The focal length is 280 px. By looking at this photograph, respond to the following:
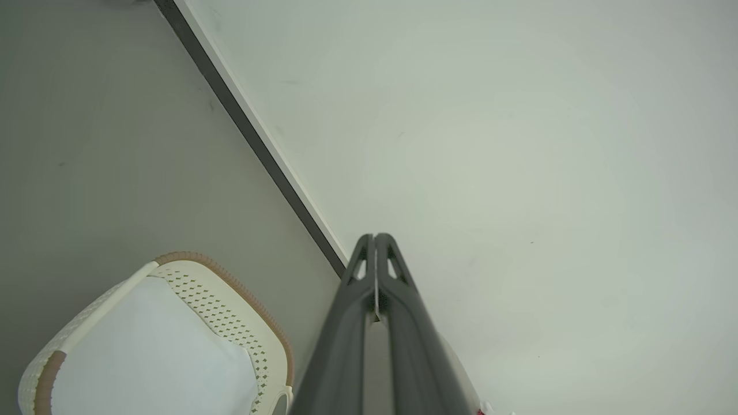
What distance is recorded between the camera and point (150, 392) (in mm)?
331
